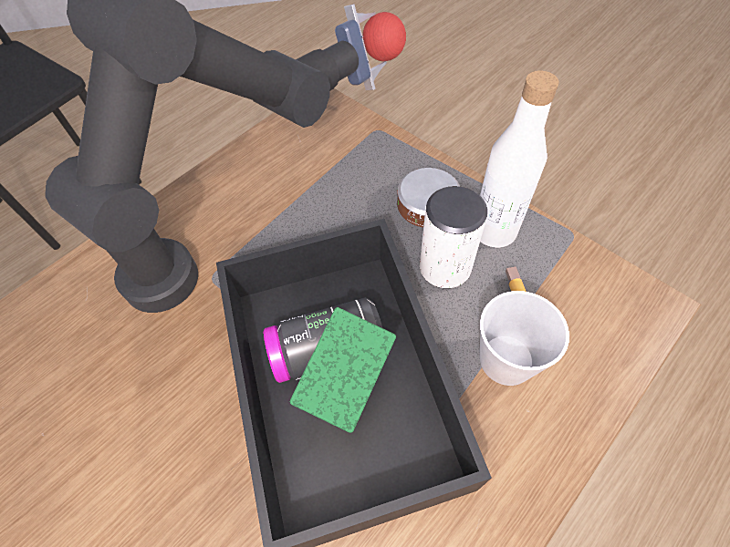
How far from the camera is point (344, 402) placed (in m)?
0.461

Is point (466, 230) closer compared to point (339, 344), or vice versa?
point (339, 344)

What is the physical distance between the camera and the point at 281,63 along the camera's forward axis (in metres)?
0.579

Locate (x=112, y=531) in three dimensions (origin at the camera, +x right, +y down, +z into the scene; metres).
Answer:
(-0.247, 0.253, 0.475)

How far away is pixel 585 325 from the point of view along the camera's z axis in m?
0.575

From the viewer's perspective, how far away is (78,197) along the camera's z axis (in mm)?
459

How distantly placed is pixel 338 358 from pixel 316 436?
10.4cm

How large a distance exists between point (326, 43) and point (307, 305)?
2.124 metres

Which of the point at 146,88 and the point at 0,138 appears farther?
the point at 0,138

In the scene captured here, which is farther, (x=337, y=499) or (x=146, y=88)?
(x=337, y=499)

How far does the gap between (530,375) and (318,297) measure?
0.859 ft

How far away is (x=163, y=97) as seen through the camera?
2.195 m

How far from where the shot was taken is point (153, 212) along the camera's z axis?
504mm

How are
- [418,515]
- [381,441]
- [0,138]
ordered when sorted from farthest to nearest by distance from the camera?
[0,138] > [381,441] > [418,515]

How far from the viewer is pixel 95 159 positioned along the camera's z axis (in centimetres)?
45.0

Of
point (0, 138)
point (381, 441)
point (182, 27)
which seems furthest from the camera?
point (0, 138)

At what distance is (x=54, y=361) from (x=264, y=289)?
0.257m

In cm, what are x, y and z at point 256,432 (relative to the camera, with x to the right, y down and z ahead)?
(-10.4, 15.2, 46.5)

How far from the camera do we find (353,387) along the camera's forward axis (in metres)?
0.464

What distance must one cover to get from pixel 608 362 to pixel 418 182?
1.049 ft

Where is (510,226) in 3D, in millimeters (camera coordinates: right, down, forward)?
(180, -58, 600)

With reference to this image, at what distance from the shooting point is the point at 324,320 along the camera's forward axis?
512 mm

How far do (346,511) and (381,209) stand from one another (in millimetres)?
384
